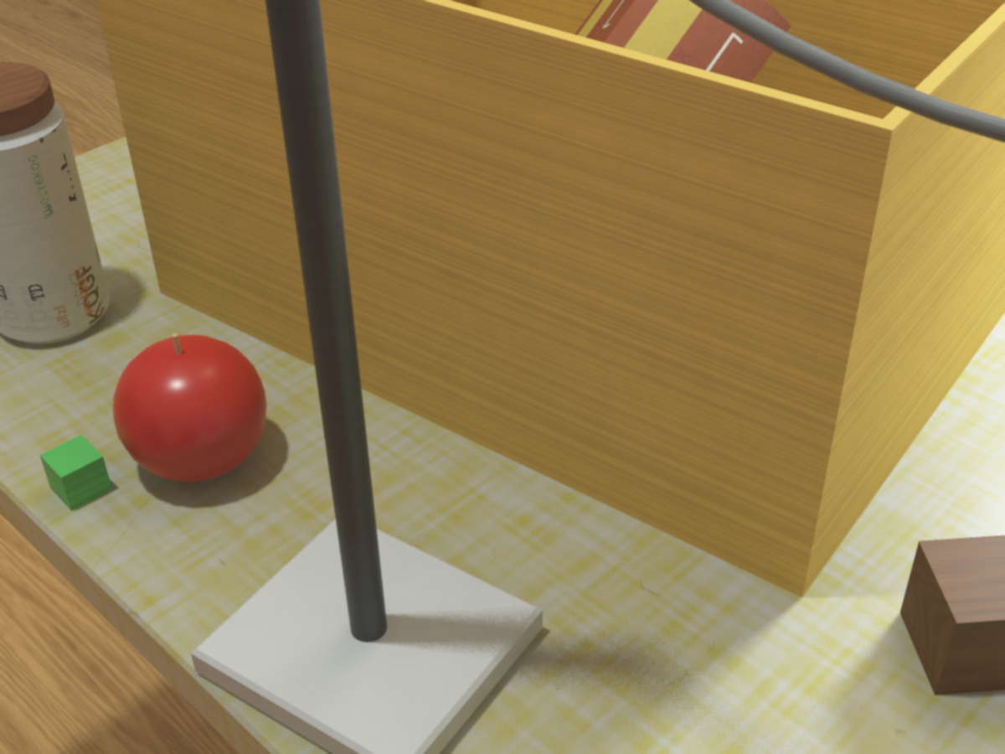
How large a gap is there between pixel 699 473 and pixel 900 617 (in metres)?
0.10

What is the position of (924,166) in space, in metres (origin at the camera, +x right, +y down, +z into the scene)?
(0.150, -0.075, 0.453)

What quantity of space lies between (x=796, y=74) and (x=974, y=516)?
0.30 m

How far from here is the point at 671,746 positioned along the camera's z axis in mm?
485

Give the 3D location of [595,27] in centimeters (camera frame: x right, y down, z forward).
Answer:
(4.8, -17.8, 65.0)

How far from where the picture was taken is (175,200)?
0.67m

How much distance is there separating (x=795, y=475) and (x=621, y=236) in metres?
0.12

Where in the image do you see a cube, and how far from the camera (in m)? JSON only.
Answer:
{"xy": [76, 472], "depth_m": 0.582}

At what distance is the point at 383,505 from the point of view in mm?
590

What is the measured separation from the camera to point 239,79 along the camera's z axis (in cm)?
58.8

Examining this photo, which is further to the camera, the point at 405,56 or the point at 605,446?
the point at 605,446

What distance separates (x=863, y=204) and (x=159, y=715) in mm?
999

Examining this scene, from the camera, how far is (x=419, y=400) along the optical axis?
63.3cm

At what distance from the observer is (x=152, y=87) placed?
2.071 feet

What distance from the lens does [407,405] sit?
642 millimetres

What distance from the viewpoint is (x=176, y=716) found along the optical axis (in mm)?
1229

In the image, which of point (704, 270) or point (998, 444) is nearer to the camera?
point (704, 270)

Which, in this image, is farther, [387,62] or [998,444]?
[998,444]
